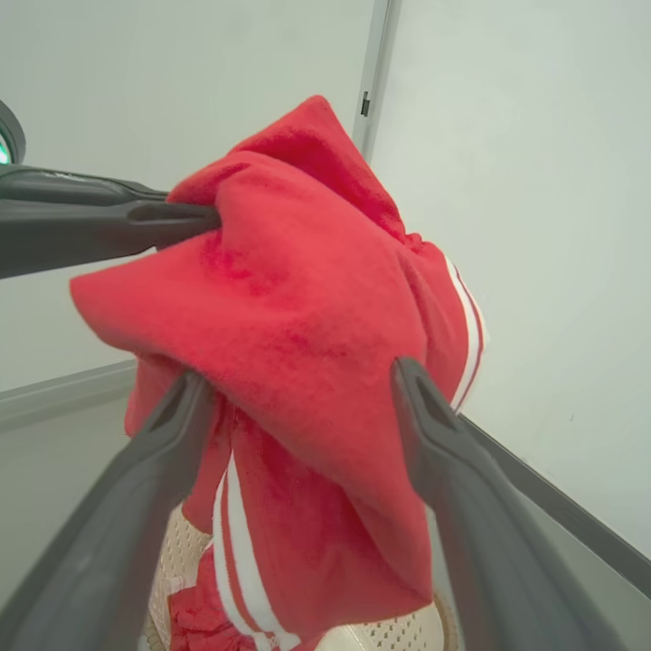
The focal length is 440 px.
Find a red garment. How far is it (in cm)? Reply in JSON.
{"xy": [281, 304], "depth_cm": 11.9}
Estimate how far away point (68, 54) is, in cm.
46.6
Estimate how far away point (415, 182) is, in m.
0.748
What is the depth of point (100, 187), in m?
0.135
